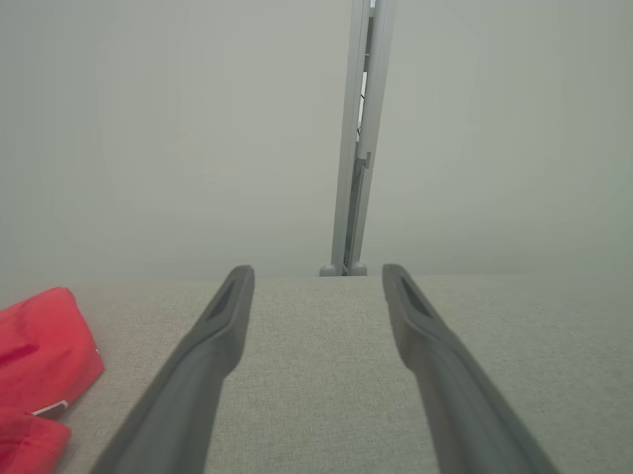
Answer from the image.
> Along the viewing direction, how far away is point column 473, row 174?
72.0 cm.
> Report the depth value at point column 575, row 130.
69.3 cm.
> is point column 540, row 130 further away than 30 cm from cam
Yes.
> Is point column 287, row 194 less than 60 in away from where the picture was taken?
Yes.
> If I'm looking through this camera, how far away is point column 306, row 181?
68.8 cm.
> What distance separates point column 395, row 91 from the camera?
64.2 cm.
